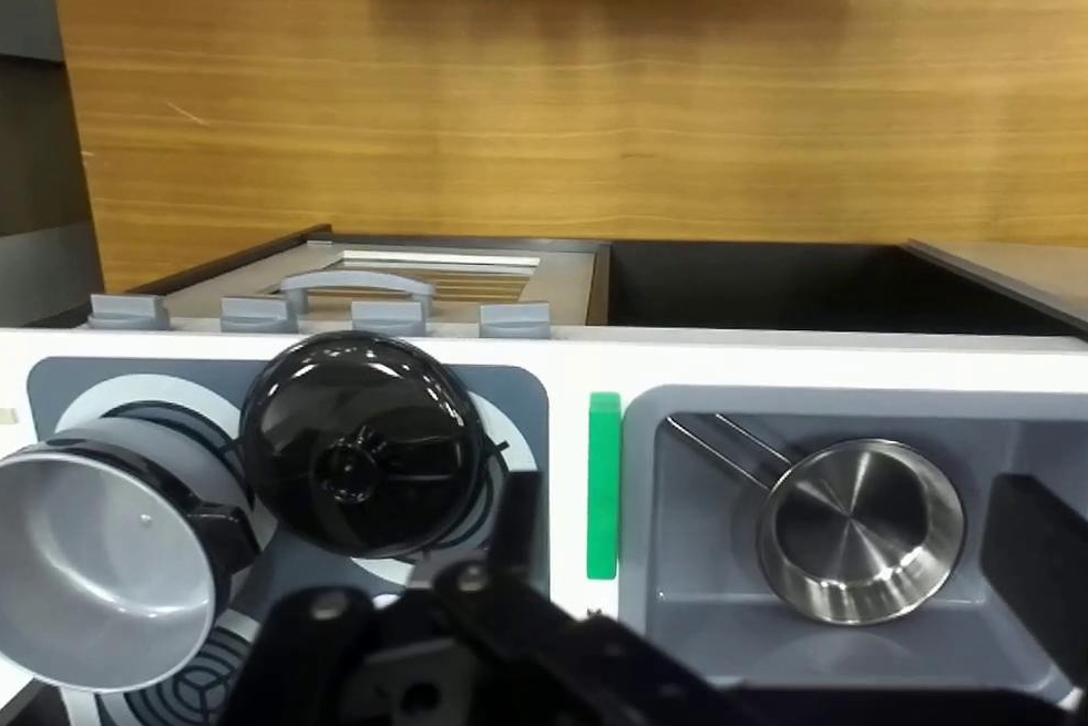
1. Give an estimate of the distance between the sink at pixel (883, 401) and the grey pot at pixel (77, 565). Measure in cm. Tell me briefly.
Around 42.8 centimeters, point to point.
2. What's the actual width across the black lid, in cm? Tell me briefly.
Something like 12.1 centimeters.
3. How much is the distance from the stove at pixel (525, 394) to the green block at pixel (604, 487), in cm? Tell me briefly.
Close to 6.2 centimeters.
